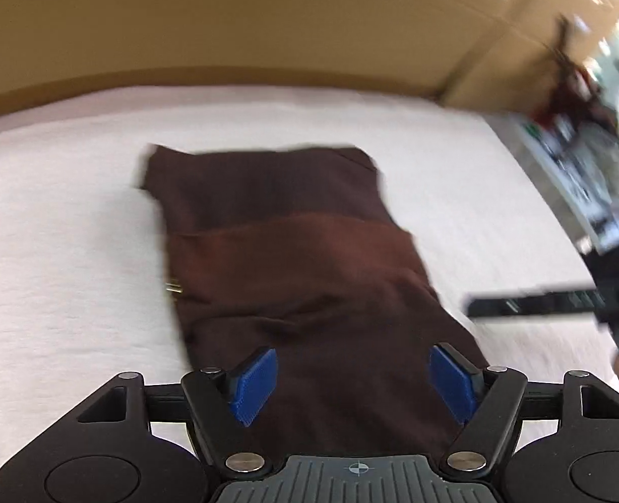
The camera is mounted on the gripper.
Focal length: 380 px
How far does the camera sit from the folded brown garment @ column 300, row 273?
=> Its depth is about 23.1 centimeters.
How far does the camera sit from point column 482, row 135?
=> Its depth is about 50.2 centimeters.
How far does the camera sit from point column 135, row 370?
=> Its depth is about 20.8 centimeters.
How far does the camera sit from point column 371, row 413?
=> Its depth is about 21.4 centimeters.
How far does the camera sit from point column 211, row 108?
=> Its depth is about 34.5 centimeters.
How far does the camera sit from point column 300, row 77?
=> Its depth is about 39.5 centimeters.
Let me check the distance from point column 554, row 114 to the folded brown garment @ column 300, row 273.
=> Roughly 57.9 centimeters.
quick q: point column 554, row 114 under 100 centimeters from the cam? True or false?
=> True
